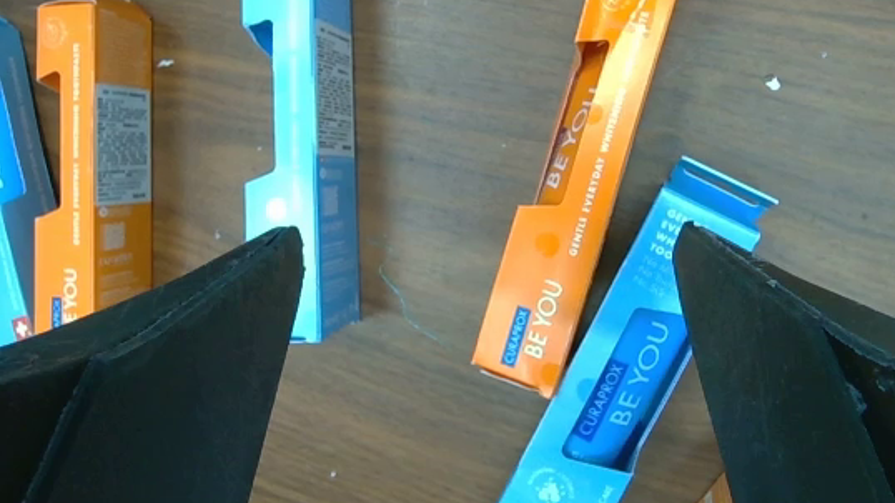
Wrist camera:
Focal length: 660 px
Q1. Assume the gripper stays where it is. Does the light blue carton seen at (569, 483) need to move right to align with it?
A1. no

Q2. Do your fingertips sit right of the orange carton seen at (558, 234)?
A2. no

Q3. with the orange carton seen at (558, 234) as reference, is the light blue carton seen at (569, 483) up or down in the image
A3. down

